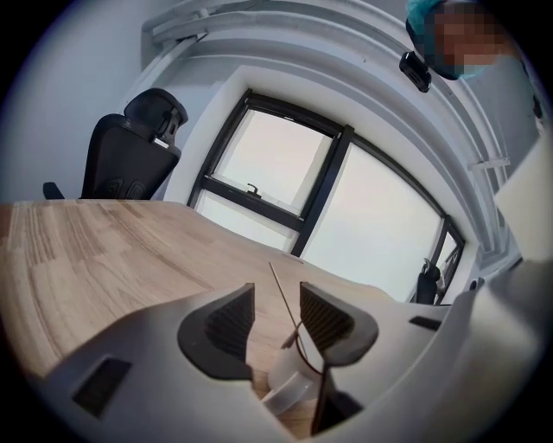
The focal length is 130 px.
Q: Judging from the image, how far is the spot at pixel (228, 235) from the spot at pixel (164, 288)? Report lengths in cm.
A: approx 36.1 centimeters
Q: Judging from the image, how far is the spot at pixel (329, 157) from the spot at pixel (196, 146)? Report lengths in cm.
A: approx 92.8 centimeters
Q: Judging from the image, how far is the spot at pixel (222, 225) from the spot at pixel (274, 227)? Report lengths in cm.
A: approx 40.6 centimeters
